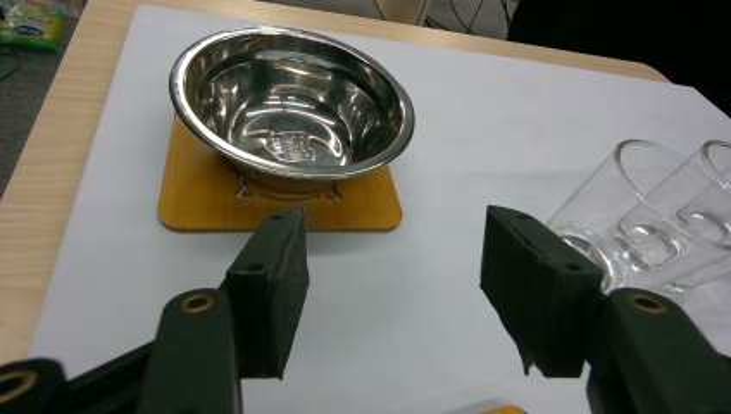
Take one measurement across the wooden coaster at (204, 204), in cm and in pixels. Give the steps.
True size ≈ 14.2 cm
Opposite edges: (164, 172), (400, 214)
Apparent size = sqrt((400 - 164)^2 + (214 - 172)^2) = 240 px
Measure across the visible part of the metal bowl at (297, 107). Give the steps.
True size ≈ 13.3 cm
Opposite edges: (170, 86), (412, 121)
Apparent size = sqrt((412 - 170)^2 + (121 - 86)^2) = 245 px
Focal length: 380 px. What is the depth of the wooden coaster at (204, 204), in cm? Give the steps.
Depth = focal length * true size / apparent size = 380 * 14.2 / 240 = 22.5 cm
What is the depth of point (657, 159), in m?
0.221
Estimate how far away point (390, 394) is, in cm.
17.3
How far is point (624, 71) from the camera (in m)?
0.574
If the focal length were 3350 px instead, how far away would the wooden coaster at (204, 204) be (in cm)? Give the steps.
Depth = focal length * true size / apparent size = 3350 * 14.2 / 240 = 198.2 cm
